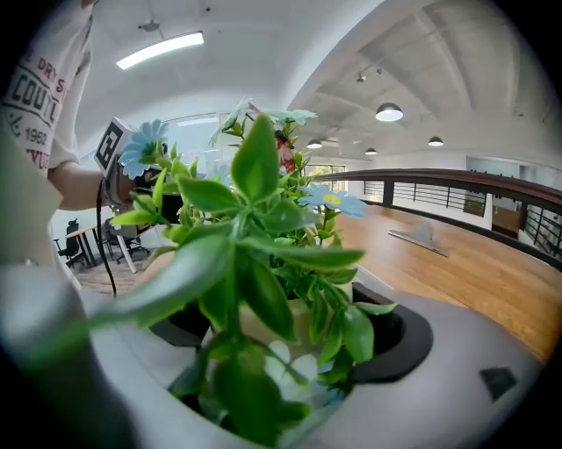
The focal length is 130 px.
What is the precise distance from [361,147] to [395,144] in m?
1.542

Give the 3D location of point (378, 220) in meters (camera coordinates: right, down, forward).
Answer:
(0.381, -0.008, 0.455)

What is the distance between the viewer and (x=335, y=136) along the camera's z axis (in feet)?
15.395

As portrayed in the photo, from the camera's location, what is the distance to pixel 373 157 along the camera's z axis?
5539mm

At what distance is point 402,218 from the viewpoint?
439 millimetres

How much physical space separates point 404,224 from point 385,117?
272.6 cm

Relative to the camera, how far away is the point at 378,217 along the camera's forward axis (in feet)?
1.612

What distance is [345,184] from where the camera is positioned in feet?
21.565

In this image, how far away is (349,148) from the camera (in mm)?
4886

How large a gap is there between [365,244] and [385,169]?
2.160 ft

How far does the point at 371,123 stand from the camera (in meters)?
3.832

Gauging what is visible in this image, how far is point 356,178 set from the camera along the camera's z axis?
2.979ft

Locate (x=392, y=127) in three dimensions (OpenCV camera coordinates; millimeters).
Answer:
(4418, -3812, 3725)

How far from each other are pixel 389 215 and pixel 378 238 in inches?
12.20

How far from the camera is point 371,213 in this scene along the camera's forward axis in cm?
57.0

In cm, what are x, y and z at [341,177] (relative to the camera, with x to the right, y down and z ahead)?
(51.2, -38.8, 106.1)
